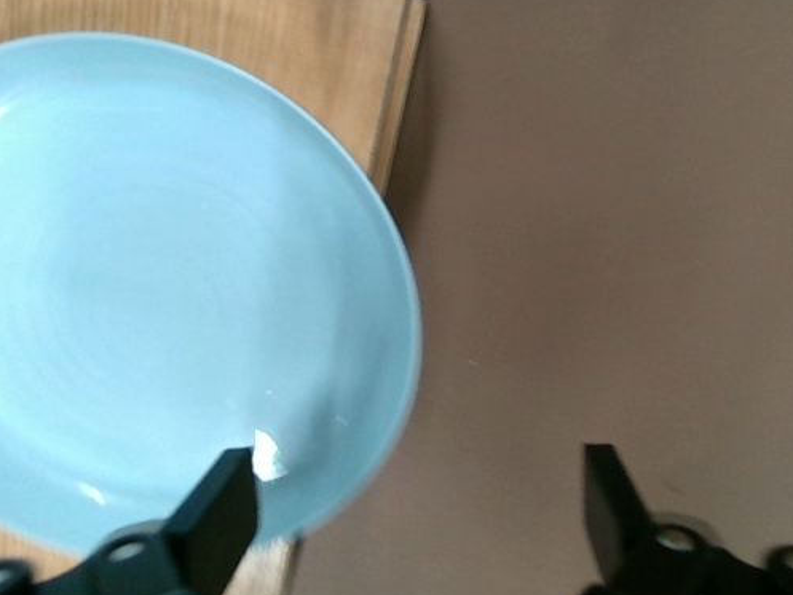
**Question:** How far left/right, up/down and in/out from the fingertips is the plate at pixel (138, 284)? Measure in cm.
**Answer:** left by 9.5 cm / up by 3.9 cm / forward by 4.4 cm

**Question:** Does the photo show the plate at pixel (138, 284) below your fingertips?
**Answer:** no

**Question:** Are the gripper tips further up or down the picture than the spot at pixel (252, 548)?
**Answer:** up

